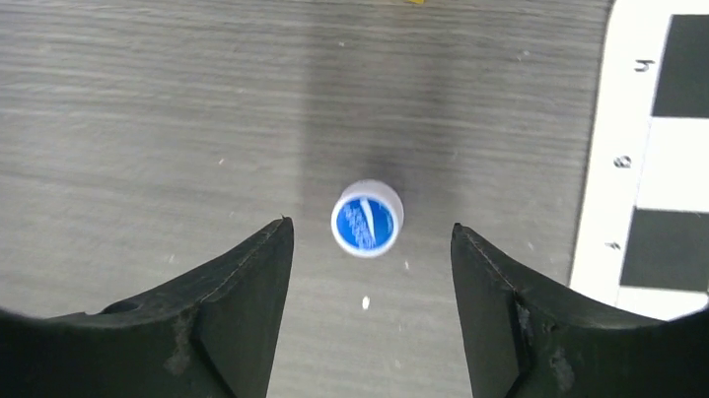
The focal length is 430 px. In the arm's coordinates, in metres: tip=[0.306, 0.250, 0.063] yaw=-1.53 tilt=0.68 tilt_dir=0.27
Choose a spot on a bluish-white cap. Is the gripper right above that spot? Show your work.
Bluish-white cap: pixel (368, 214)
Where the gripper would land: (383, 211)
Error right in the image ≈ -0.007 m
Error up in the image ≈ -0.002 m
Image right, in the arm's axes = (cos(yaw), sin(yaw)) = (cos(-1.53), sin(-1.53)) = (0.041, -0.999)
Image up, in the arm's axes = (-sin(yaw), cos(yaw)) = (0.999, 0.041)
Move = error right · image right + error up · image up = -0.007 · (0.041, -0.999) + (-0.002) · (0.999, 0.041) = (-0.002, 0.007) m
Goal = tip + move = (0.306, 0.250) + (-0.002, 0.007) = (0.304, 0.257) m
Distance to move = √((-0.002)² + 0.007²) = 0.007 m
Lined up (within 0.02 m)? 0.007 < 0.02, so yes
